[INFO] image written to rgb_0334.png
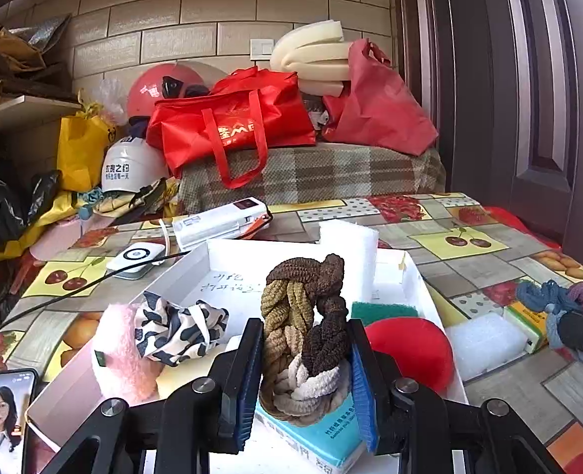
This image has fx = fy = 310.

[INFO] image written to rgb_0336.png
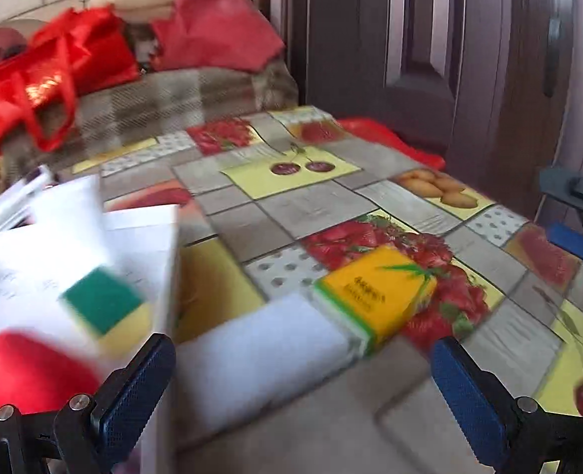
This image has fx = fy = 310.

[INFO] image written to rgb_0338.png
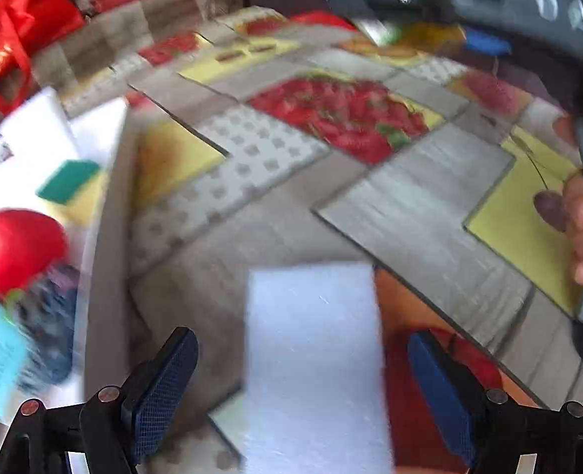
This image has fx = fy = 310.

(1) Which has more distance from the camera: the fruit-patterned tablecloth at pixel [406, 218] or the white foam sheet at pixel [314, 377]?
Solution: The fruit-patterned tablecloth.
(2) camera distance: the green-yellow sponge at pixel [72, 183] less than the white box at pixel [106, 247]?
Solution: No.
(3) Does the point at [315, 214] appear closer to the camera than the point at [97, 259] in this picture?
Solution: No.
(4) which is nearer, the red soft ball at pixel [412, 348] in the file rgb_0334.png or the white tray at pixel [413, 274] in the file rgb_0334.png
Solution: The red soft ball.
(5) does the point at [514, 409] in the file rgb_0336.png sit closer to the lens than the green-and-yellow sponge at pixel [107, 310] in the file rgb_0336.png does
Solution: Yes.
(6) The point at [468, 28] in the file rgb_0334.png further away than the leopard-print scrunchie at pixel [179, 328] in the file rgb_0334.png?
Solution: Yes.
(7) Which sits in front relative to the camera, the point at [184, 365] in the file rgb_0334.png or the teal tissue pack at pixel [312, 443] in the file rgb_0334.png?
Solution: The teal tissue pack at pixel [312, 443] in the file rgb_0334.png.
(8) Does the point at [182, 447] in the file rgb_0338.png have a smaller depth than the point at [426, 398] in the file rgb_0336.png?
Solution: Yes.
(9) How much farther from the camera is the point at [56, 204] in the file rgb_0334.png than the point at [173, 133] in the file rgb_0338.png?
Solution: 42.4 cm.
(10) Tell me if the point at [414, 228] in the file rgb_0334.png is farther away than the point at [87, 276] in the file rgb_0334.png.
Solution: Yes.
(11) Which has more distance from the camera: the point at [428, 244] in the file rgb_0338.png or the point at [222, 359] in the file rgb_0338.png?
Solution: The point at [428, 244] in the file rgb_0338.png.
